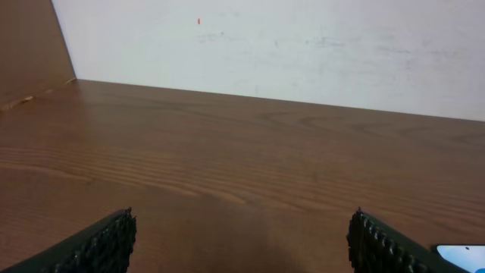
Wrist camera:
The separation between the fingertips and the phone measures 30.7 centimeters.
